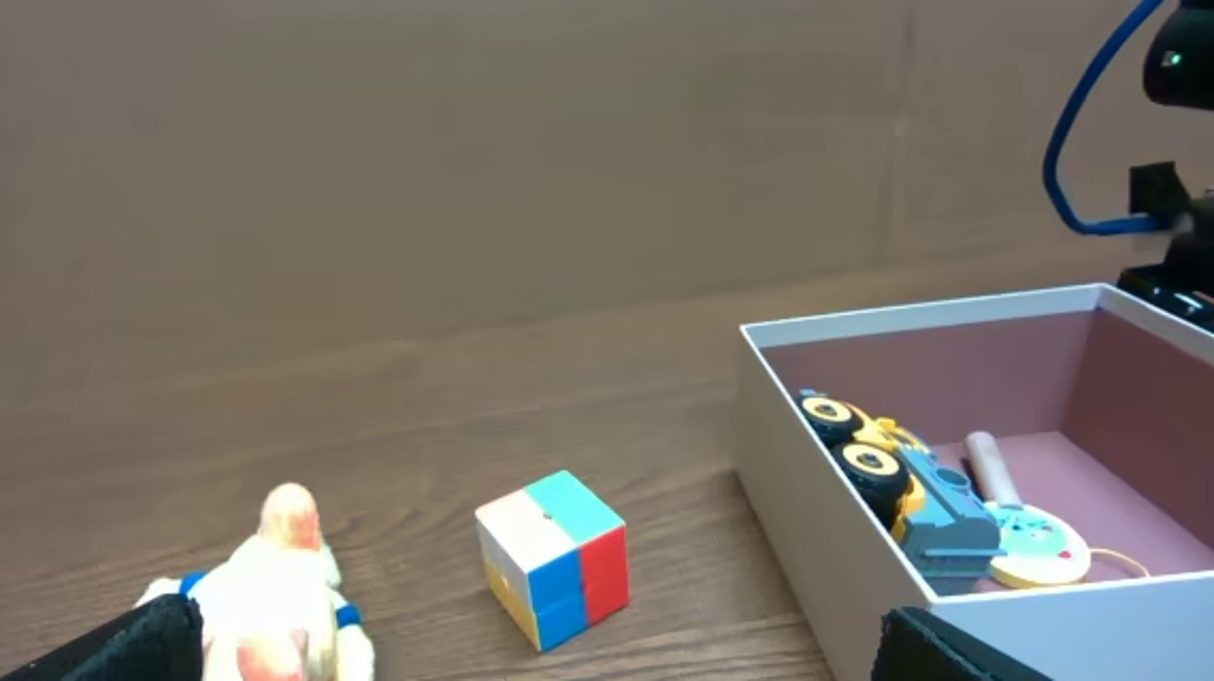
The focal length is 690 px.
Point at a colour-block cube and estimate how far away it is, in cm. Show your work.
Location: (552, 533)
Edges: (524, 489), (591, 624)
Span in the image = sqrt((591 - 524)^2 + (624 - 489)^2) = 151 px
Actual span ≈ 6.6 cm
Depth = focal length * actual span / span in the image = 690 * 6.6 / 151 = 30.2 cm
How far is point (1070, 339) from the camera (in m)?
0.362
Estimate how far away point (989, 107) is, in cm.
58.1
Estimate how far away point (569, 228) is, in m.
0.584
